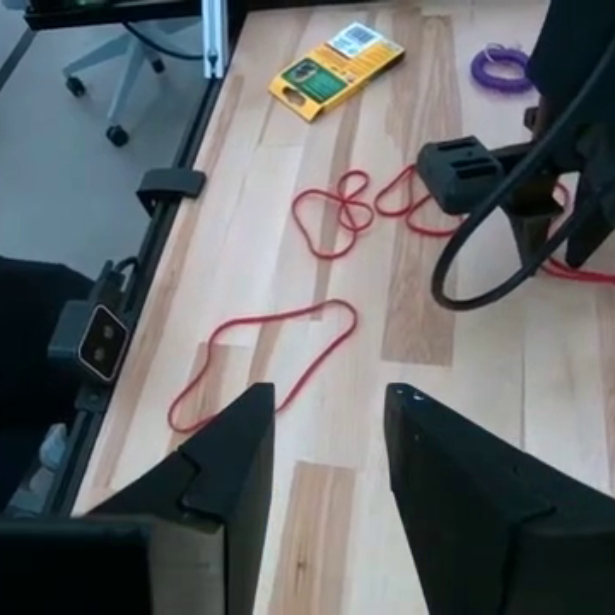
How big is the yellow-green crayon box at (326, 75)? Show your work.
Actual span ≈ 11.7 cm
Edges: (286, 104), (384, 36)
Apparent span = √((384 − 286)² + (104 − 36)²) = 119 px
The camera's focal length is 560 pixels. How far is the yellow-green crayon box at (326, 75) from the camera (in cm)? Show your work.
Depth = focal length × actual span ÷ apparent span = 560 × 11.7 ÷ 119 = 55.1 cm
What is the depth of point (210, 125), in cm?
52.5
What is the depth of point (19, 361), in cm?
70.8
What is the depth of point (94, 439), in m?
0.383
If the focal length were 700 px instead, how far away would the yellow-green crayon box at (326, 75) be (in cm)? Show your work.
Depth = focal length × actual span ÷ apparent span = 700 × 11.7 ÷ 119 = 68.8 cm
